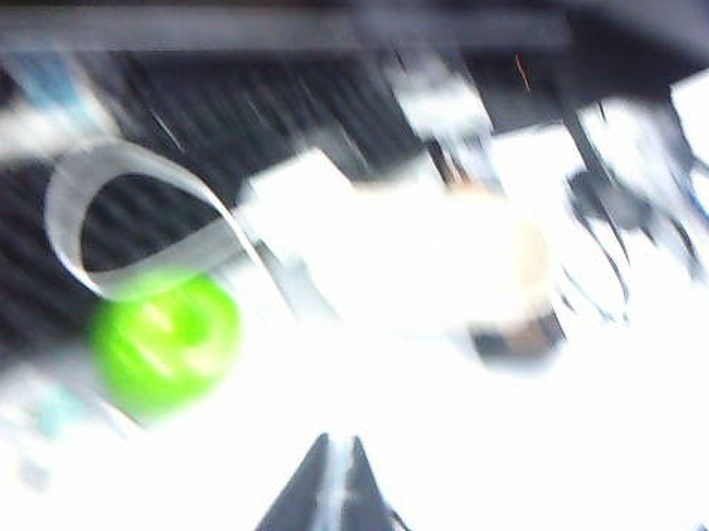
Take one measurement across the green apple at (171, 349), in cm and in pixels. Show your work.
Real size ≈ 6.5 cm
Edges: (138, 298), (203, 397)
Apparent size = √((203 - 138)² + (397 - 298)²) = 118 px
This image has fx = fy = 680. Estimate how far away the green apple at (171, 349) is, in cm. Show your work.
Distance = focal length · real size / apparent size = 680 · 6.5 / 118 = 37.5 cm
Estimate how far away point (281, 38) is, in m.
0.491
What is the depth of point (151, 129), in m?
0.499
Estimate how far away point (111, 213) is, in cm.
44.2
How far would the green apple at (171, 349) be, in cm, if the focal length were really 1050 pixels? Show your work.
Distance = focal length · real size / apparent size = 1050 · 6.5 / 118 = 57.8 cm
